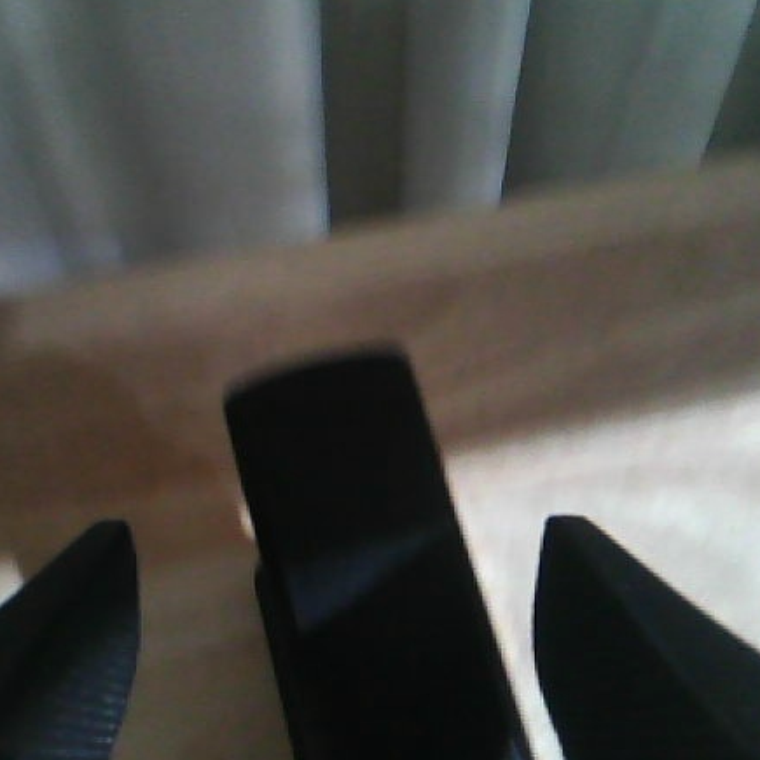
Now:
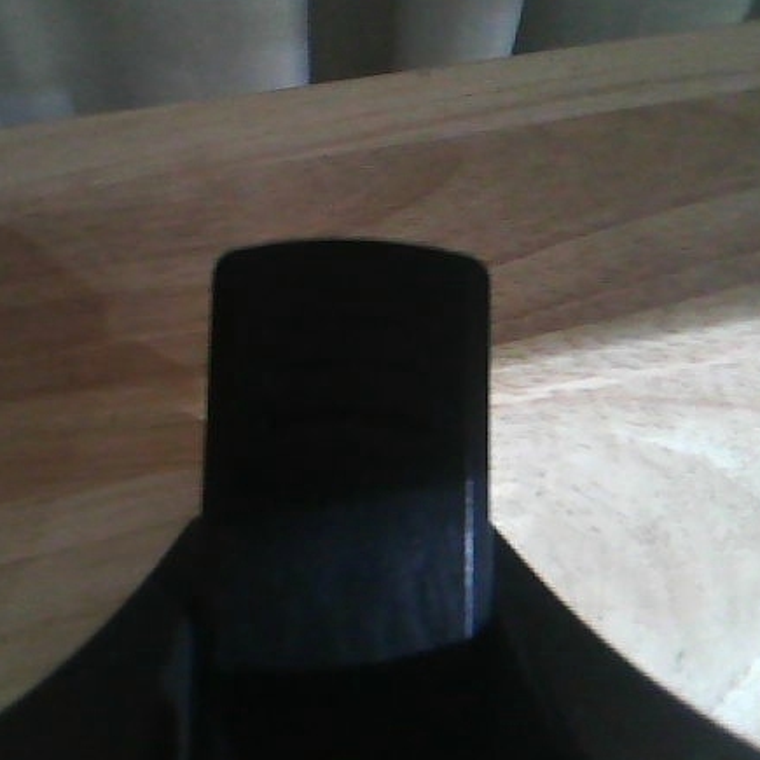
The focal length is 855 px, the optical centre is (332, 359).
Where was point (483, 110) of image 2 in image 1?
[477, 251]
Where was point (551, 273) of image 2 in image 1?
[541, 378]
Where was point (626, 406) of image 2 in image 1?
[610, 484]
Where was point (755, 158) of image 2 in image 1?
[706, 277]
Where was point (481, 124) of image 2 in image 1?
[476, 262]
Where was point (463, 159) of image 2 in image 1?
[463, 291]
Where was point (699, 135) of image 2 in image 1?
[658, 261]
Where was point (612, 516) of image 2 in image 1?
hidden
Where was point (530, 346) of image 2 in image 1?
[526, 439]
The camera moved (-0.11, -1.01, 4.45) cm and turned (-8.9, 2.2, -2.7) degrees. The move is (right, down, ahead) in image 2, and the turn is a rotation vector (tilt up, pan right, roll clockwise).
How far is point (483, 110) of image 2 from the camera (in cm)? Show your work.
Same point in image 1: (477, 251)
Lens distortion: small
Corrected for the turn = (477, 251) rotated by (8.9, -2.2, 2.7) degrees = (456, 120)
Parallax in x = 456 - 483 = -27 px
Pixels from centre = 456 - 332 = 124 px
Depth = (focal length * move right - pixels from centre * move ahead) / parallax = (855 * (-0.11) - 124 * 4.45) / (-27) = (-94.05 - 551.8) / (-27) = -645.85 / (-27) = 23.9 cm
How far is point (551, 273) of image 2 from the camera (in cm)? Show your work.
Same point in image 1: (541, 378)
Lens distortion: small
Corrected for the turn = (541, 378) rotated by (8.9, -2.2, 2.7) degrees = (510, 254)
Parallax in x = 510 - 551 = -41 px
Pixels from centre = 510 - 332 = 178 px
Depth = (focal length * move right - pixels from centre * move ahead) / parallax = (855 * (-0.11) - 178 * 4.45) / (-41) = (-94.05 - 792.1) / (-41) = -886.15 / (-41) = 21.6 cm
